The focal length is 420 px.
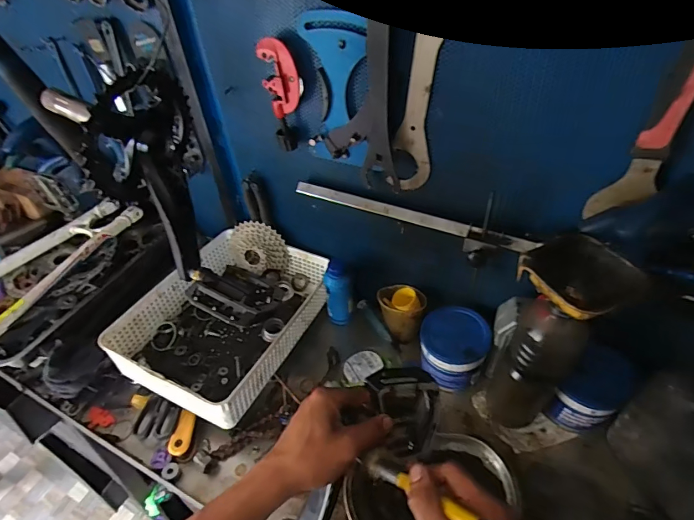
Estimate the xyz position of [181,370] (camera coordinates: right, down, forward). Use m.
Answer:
(-0.266, 0.177, 0.676)

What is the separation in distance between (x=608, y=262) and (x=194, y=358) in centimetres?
60.5

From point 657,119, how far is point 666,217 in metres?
0.101

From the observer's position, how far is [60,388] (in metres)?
0.661

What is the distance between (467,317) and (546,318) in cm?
19.3

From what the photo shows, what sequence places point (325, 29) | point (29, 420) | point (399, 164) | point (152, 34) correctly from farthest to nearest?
point (29, 420)
point (152, 34)
point (399, 164)
point (325, 29)

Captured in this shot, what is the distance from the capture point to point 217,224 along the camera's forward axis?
34.63 inches

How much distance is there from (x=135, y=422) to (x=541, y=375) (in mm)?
608

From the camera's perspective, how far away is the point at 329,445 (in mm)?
384

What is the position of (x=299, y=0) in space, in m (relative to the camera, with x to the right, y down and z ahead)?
(-0.057, -0.312, 0.506)

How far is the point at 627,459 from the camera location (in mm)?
561

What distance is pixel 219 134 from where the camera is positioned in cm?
71.3

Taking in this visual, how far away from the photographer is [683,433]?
46.7cm

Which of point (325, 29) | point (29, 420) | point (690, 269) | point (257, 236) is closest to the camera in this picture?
point (690, 269)

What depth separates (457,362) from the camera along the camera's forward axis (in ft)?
2.020

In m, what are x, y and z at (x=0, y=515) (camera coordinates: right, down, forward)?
(-1.143, 0.846, 1.393)

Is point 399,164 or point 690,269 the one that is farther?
point 399,164

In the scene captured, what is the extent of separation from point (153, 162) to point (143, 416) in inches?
17.85

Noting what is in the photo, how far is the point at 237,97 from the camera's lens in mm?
657

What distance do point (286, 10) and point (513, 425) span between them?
65.5 centimetres

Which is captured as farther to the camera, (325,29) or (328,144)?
(328,144)

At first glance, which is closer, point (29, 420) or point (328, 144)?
point (328, 144)

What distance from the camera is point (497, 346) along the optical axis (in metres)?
0.621
